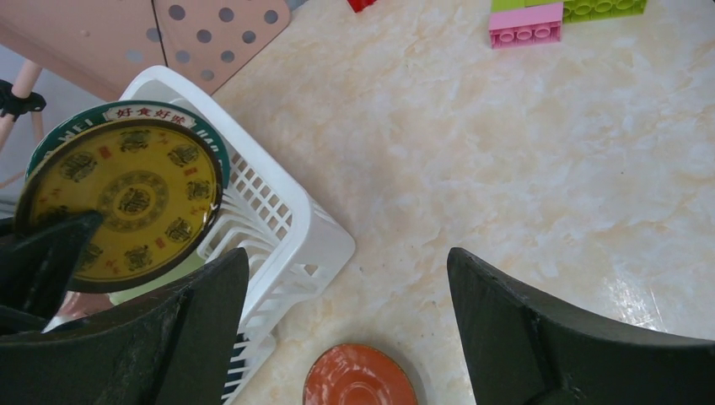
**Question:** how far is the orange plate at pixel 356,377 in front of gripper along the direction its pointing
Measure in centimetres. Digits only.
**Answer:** 1.7

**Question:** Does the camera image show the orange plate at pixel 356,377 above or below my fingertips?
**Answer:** below

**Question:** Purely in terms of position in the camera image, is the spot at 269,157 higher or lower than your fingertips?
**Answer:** higher

